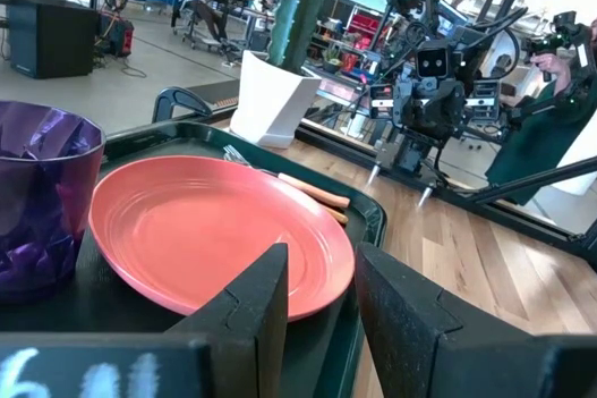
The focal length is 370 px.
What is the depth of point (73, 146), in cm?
25.4
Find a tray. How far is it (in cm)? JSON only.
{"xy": [97, 306], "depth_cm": 26.4}
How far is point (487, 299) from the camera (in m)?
0.45
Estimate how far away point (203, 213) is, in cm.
39.9
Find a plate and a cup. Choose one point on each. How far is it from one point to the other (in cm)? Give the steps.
Plate: pixel (190, 214), depth ≈ 38.9 cm
Cup: pixel (3, 218), depth ≈ 20.6 cm
Difference across the image ≈ 5.7 cm
Depth difference = 38.9 − 20.6 = 18.3 cm
Distance = √(difference across the image² + depth difference²) = √(5.7² + 18.3²) = 19.2 cm
